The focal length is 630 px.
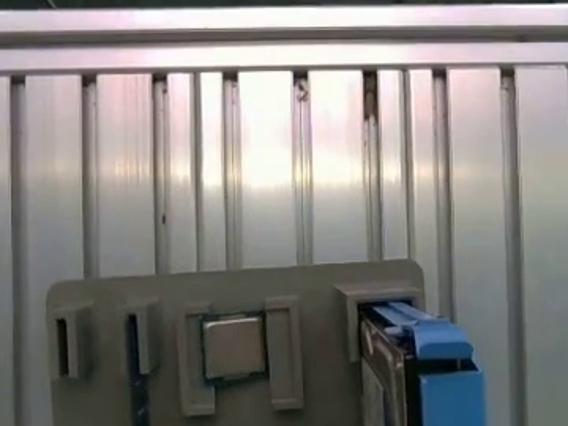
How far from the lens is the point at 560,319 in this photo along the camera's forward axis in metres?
0.350

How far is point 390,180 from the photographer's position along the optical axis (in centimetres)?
35.6

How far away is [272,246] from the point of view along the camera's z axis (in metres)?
0.354

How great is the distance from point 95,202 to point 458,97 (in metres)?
0.216

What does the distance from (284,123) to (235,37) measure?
0.060 meters

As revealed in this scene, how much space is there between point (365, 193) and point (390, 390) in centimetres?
15.7

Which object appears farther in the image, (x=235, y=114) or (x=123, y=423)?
(x=235, y=114)

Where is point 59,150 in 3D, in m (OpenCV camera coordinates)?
(-0.127, -0.035, 0.360)

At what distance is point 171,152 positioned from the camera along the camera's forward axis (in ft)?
1.178

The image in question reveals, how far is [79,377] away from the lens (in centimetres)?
34.0

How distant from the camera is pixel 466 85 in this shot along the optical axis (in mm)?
360

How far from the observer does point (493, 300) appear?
0.351m

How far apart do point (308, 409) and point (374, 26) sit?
219 mm

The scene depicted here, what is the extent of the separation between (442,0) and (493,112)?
0.945 m

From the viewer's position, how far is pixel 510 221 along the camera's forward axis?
35.6 centimetres

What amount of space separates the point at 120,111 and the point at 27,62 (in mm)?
60

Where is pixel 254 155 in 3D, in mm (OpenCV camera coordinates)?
(-16, -32, 358)

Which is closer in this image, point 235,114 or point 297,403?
point 297,403

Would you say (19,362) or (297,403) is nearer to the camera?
(297,403)

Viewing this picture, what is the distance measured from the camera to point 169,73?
0.364 m

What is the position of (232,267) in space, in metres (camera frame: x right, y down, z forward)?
(-0.029, 0.031, 0.356)
